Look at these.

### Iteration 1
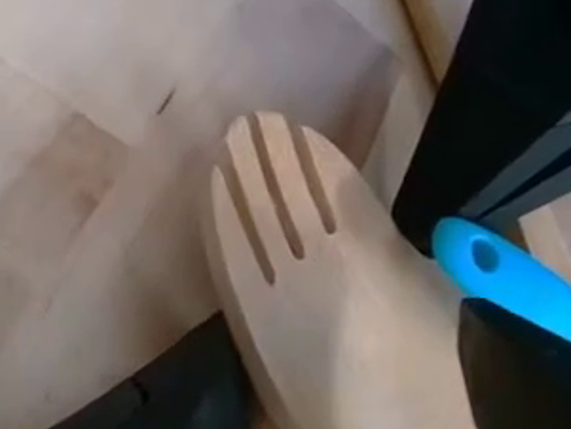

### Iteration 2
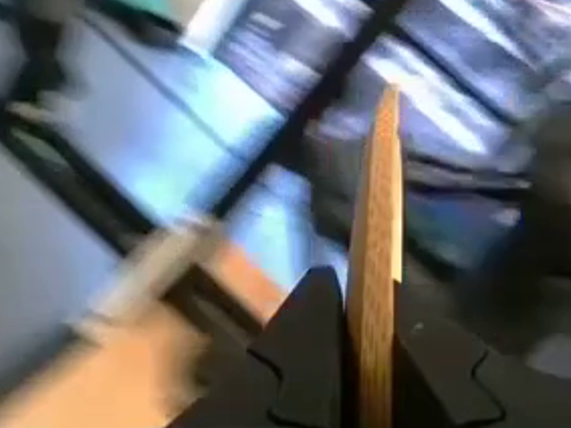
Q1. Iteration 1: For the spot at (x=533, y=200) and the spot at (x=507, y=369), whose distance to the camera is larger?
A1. The spot at (x=533, y=200)

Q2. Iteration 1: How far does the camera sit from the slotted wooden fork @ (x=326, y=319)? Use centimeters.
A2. 10.0 centimeters

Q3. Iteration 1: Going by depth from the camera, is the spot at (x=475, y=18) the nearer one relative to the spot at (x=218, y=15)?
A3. Yes

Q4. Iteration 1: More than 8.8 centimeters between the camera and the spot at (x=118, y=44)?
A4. Yes

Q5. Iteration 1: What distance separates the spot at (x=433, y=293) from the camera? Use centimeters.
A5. 11.3 centimeters

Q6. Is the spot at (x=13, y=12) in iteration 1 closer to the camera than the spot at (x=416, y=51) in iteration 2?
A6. Yes

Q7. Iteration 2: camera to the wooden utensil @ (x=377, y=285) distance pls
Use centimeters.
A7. 8.9 centimeters

